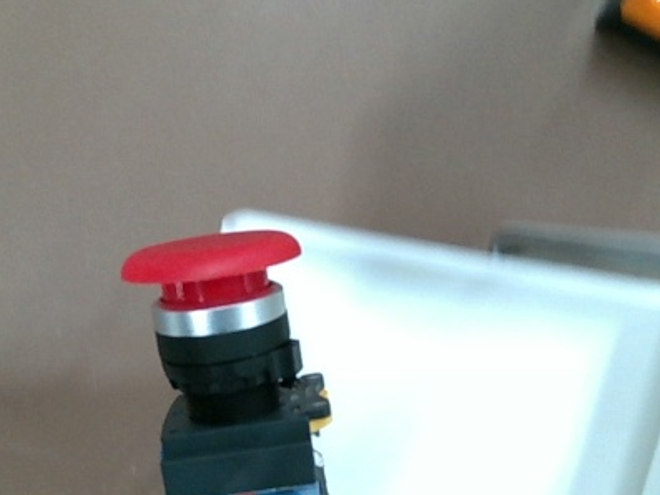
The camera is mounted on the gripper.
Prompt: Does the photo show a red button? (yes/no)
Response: yes

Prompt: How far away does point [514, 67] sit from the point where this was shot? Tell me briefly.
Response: About 42cm from the camera.

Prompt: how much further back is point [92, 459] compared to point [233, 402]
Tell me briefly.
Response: Just about 30cm.

